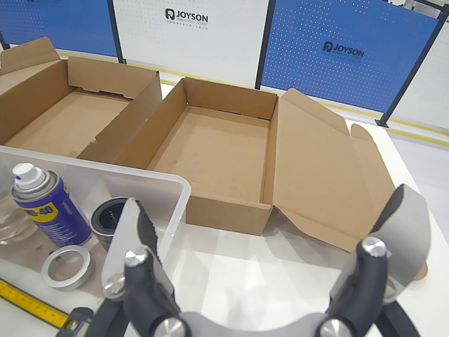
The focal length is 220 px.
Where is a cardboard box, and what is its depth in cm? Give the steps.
Pixel: (248, 151)
Edges: (102, 132), (392, 182)
Span in pixels = sqrt((392 - 102)^2 + (182 - 132)^2) = 294 px
True span ≈ 52.8 cm
Distance from the camera = focal length * true span / span in pixels = 220 * 52.8 / 294 = 39.5 cm
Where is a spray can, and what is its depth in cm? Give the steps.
Pixel: (38, 191)
Edges: (32, 219), (66, 188)
Span in pixels = sqrt((66 - 32)^2 + (219 - 188)^2) = 46 px
True span ≈ 4.4 cm
Distance from the camera = focal length * true span / span in pixels = 220 * 4.4 / 46 = 21.0 cm
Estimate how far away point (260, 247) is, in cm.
30.5
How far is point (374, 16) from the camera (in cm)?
178.8
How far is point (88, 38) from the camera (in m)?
2.15
